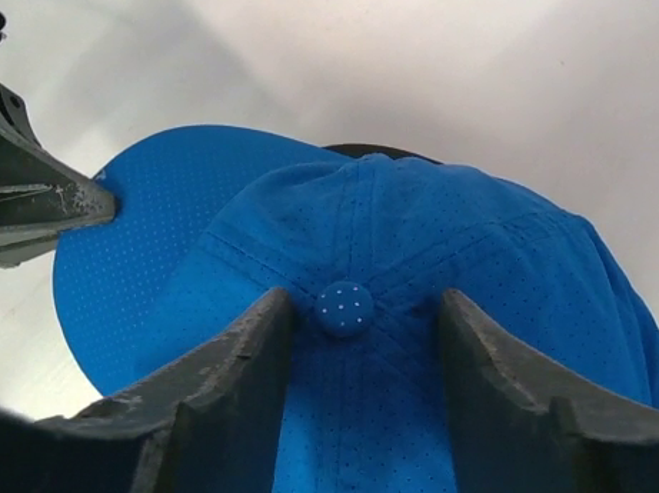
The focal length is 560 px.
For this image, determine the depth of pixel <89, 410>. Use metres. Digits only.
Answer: 0.076
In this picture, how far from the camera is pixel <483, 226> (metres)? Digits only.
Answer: 0.152
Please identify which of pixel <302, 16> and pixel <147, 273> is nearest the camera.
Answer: pixel <147, 273>
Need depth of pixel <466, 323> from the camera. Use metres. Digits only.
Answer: 0.114
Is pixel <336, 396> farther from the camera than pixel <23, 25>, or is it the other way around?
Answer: pixel <23, 25>
